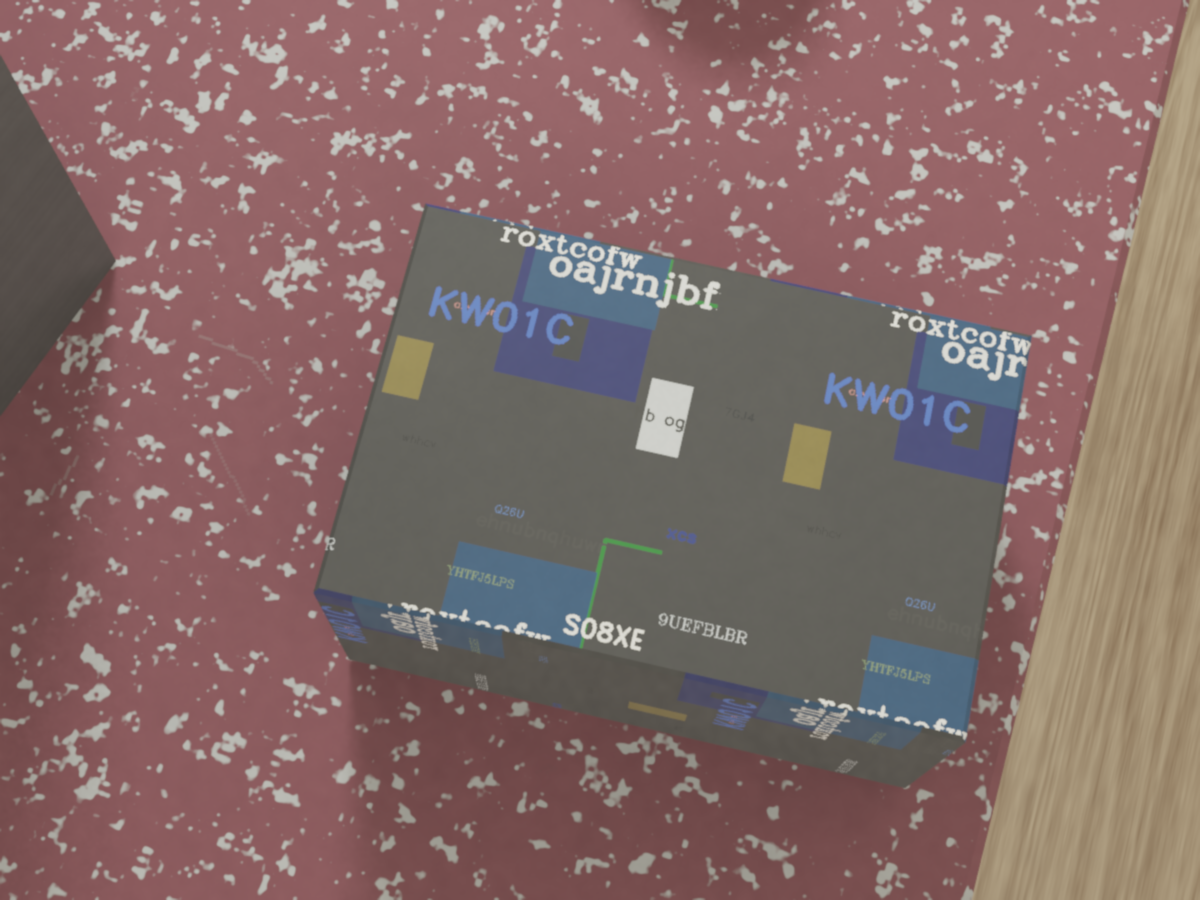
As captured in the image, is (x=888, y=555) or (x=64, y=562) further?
(x=64, y=562)

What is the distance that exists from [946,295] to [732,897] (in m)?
0.124

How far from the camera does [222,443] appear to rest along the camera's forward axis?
342mm

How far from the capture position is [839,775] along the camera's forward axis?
32.5 cm

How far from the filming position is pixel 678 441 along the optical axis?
0.289 m

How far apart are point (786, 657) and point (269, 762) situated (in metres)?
0.102

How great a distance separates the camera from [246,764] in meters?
0.323

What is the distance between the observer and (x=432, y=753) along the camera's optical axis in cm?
32.4

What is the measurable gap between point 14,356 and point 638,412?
0.124m

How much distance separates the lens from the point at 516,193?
1.181 feet

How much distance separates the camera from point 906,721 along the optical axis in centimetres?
27.5

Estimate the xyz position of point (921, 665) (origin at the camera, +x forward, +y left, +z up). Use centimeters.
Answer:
(27.8, -5.0, -3.3)

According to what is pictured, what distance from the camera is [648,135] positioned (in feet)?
1.196

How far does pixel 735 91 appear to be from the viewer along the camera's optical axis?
14.50 inches

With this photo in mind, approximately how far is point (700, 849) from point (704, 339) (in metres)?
0.093

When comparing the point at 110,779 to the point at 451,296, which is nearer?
the point at 451,296

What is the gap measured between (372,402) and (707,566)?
0.060 metres

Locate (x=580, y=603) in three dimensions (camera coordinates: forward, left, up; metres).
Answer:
(0.280, 0.003, -0.024)

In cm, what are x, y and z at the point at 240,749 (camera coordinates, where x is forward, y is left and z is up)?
(32.4, 6.5, -5.4)

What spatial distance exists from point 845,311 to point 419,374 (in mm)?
71
